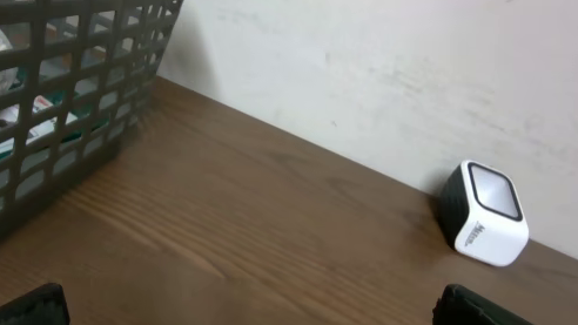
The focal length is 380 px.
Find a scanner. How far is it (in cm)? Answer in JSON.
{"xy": [486, 214], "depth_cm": 47.7}
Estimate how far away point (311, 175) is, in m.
0.536
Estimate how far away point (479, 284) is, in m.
0.457
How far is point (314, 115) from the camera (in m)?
0.611
